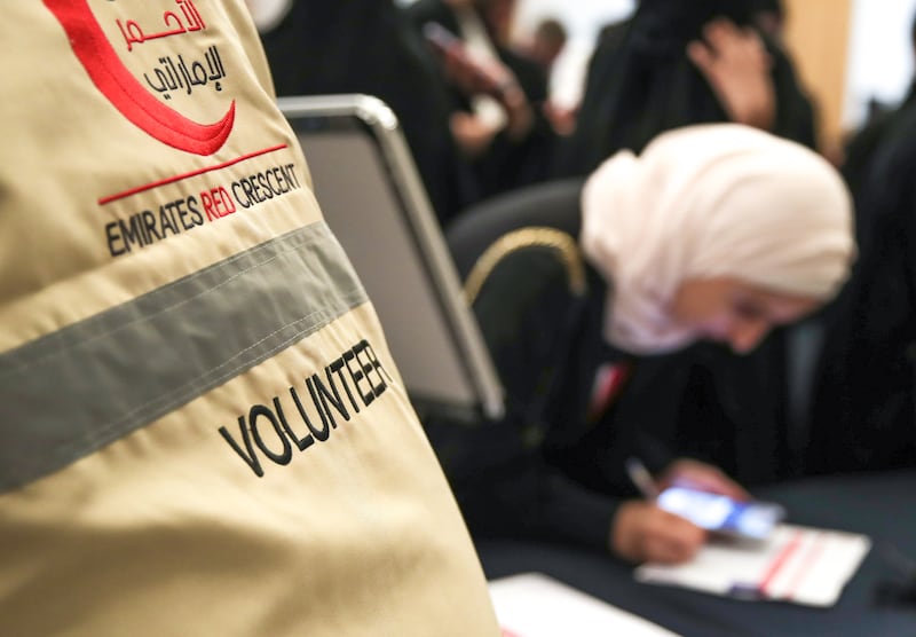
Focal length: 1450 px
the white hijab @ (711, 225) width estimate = 0.25 m
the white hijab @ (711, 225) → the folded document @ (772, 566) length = 0.40 m
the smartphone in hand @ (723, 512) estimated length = 0.14 m
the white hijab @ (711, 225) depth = 1.68 m
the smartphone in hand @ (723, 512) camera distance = 1.63 m
